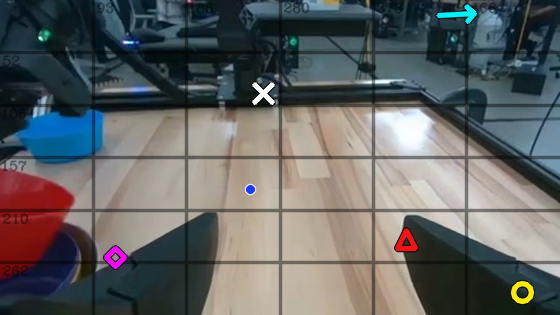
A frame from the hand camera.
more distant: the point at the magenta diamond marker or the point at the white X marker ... point at the white X marker
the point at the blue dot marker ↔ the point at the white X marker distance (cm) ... 33.5
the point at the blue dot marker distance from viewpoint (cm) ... 44.3
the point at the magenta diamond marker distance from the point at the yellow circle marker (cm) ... 7.7
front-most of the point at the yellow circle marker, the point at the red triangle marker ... point at the yellow circle marker
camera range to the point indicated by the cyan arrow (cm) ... 359.4
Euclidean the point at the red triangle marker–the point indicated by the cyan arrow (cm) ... 427.4
